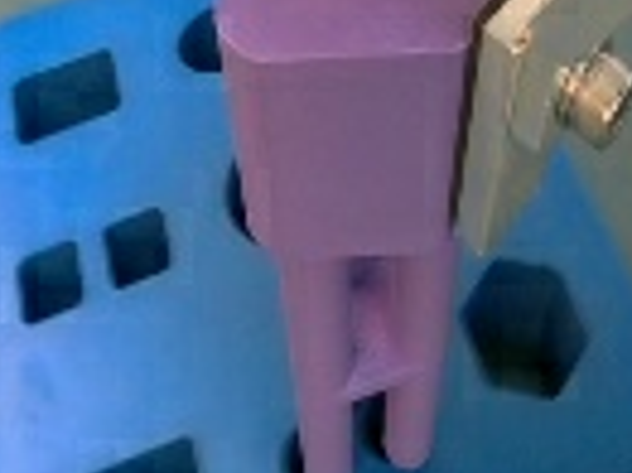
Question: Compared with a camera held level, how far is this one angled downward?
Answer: roughly 56°

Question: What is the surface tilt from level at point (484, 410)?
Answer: roughly 0°

